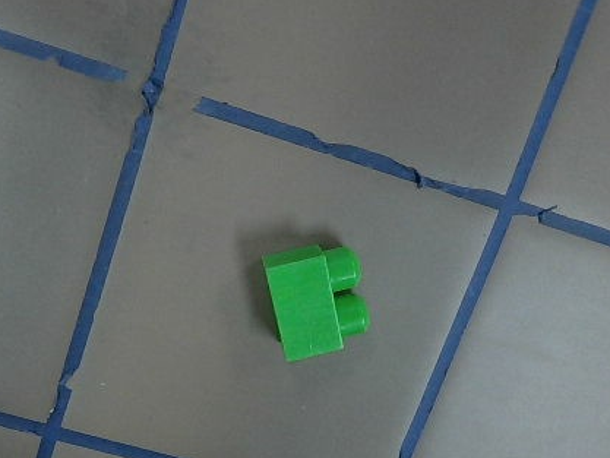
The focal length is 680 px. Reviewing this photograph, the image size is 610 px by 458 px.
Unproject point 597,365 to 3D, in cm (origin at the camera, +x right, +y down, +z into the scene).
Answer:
(20.2, 9.5, 48.6)

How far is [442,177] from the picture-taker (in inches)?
17.47

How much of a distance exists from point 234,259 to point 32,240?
128mm

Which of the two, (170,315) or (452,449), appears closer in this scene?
(170,315)

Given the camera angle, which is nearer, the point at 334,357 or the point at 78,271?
the point at 78,271

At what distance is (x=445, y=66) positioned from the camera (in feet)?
1.41

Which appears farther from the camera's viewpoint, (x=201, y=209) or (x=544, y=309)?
(x=544, y=309)

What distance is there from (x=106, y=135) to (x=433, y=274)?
229mm

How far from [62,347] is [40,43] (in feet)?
0.63

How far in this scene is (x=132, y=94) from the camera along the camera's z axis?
1.339ft

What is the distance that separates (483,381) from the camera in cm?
47.8

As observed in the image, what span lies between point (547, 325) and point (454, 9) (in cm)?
21.8

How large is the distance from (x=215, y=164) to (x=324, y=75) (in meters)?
0.09

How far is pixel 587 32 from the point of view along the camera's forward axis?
436mm

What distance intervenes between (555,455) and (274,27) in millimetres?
357

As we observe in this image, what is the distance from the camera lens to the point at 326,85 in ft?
1.38

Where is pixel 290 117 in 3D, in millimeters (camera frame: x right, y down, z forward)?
(-9, -69, 423)

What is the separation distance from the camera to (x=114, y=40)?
1.313ft

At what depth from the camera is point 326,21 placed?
414 mm

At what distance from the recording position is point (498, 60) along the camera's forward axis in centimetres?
43.2

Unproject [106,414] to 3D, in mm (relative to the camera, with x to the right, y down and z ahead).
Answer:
(-135, 126, 449)
